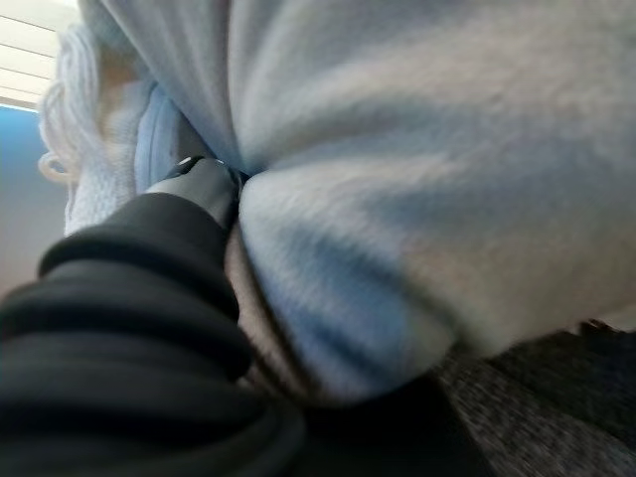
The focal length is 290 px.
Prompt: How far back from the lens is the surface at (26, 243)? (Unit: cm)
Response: Approximately 42.1 cm

